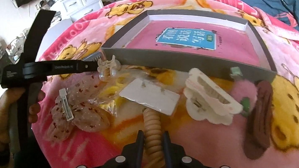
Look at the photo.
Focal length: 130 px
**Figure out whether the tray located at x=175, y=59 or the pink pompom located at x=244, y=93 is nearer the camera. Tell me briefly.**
The pink pompom is in front.

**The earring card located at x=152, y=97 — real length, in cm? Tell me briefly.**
It comes to about 6.4 centimeters.

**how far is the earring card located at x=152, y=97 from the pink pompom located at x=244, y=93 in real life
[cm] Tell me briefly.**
10.5 centimeters

